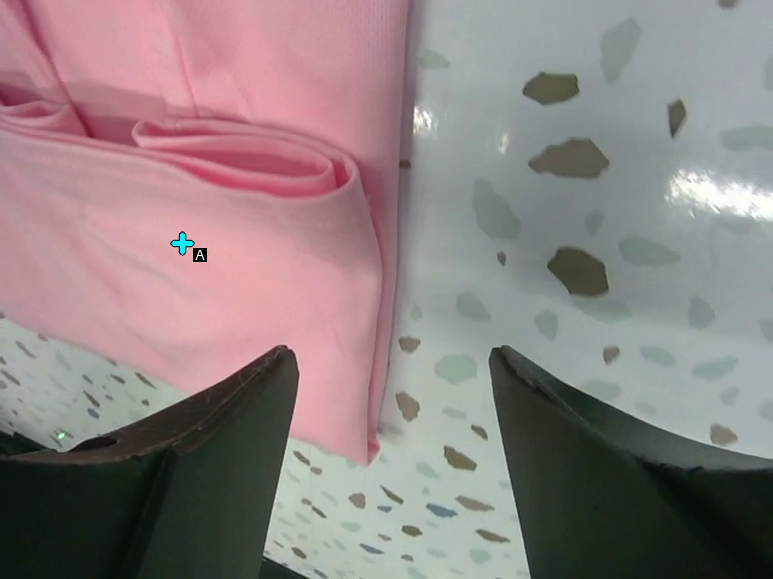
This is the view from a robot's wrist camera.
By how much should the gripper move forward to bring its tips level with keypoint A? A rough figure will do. That'd be 6cm.
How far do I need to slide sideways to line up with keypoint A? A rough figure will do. It comes to 9cm to the left.
